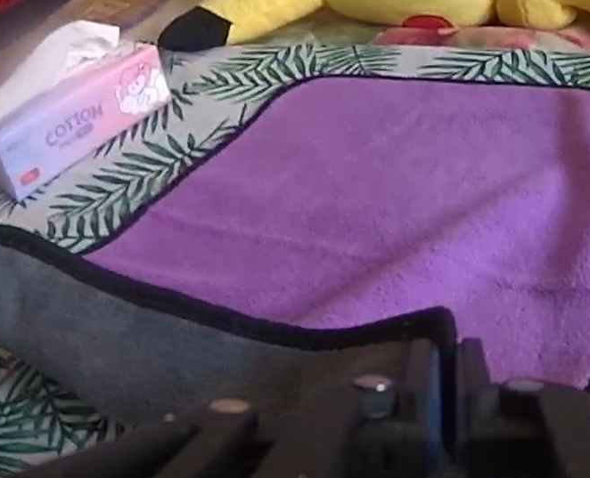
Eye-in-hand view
**Question:** How far away does pixel (273,55) sit from the point where this was shot? I need it in cm. Round it. Reply in plain English.
**Answer:** 55 centimetres from the camera.

**Question:** Looking at this photo, what's the depth of pixel (318,411)? I need it in cm. Round it. Reply in plain English.
**Answer:** It's about 9 centimetres away.

**Question:** Camera-to-pixel (422,239) range? I need it in cm. Round it. Reply in plain English.
**Answer:** Close to 30 centimetres.

**Question:** How far off is pixel (558,357) from pixel (422,239)? I need it in cm. Round it. Reply in plain English.
**Answer:** Looks like 9 centimetres.

